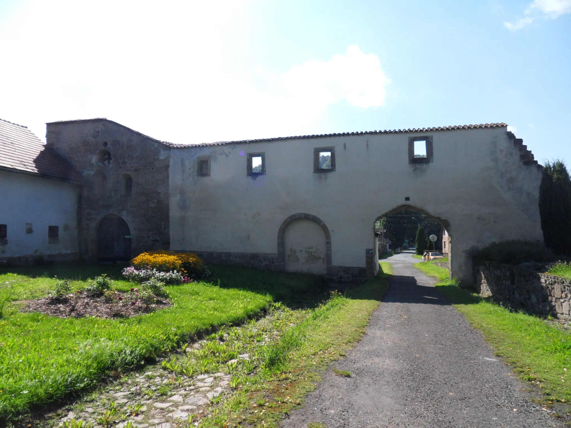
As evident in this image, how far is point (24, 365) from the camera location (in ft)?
15.9

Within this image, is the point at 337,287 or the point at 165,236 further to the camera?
the point at 165,236

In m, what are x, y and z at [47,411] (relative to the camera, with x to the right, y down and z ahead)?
(-2.68, 2.22, 4.24)

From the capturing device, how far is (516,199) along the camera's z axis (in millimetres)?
14906

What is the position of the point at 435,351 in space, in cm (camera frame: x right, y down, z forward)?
(254, 233, 638)

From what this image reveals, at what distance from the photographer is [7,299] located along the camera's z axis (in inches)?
334

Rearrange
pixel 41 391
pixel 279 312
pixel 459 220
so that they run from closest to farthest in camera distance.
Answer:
pixel 41 391
pixel 279 312
pixel 459 220

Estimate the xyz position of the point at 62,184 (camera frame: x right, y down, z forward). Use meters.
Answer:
(-10.88, -1.45, 18.44)

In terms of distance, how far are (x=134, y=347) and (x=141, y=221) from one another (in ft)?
46.6

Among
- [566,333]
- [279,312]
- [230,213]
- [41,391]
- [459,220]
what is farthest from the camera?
[230,213]

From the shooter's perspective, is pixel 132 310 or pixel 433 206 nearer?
pixel 132 310

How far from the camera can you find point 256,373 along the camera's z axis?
568cm

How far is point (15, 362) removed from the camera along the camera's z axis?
4.87 meters

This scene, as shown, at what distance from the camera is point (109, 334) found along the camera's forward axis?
6383 mm

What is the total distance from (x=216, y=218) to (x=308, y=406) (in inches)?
586

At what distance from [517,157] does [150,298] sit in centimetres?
1446

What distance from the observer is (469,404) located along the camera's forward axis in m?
4.31

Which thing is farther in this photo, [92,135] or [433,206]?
[92,135]

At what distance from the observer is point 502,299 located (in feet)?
38.2

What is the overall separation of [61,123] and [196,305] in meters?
15.9

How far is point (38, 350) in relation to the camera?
18.0ft

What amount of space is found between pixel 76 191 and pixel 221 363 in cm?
1670

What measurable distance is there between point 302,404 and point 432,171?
13.4 m
